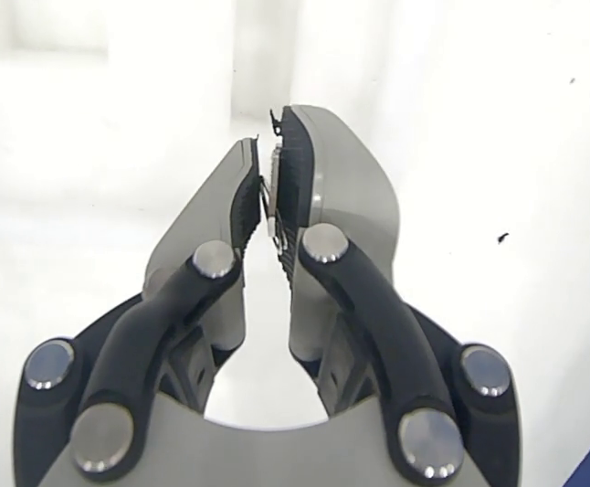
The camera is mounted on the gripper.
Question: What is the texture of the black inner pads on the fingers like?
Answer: The black inner pads have a ridged texture.

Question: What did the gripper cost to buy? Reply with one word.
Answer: Unknown

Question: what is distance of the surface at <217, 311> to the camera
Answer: 8.7 cm.

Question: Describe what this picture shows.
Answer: A two-fingered gripper in grey and black reaches into view over a bright white background. Its fingers are close together, with a small, thin item between the tips. A few dark specks and a patch of blue at the lower right corner are also visible.

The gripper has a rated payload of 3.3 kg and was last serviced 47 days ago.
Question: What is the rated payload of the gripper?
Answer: The gripper's rated payload is 3.3 kg.

